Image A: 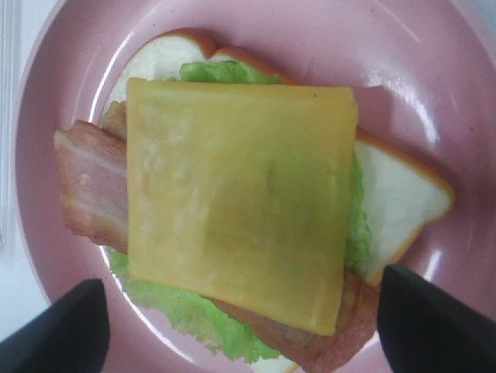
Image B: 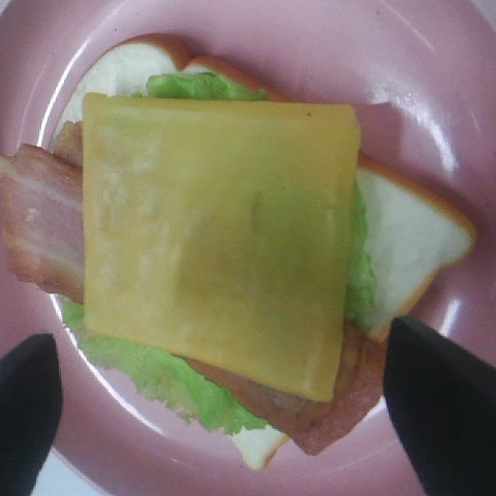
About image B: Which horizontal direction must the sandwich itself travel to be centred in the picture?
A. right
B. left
B

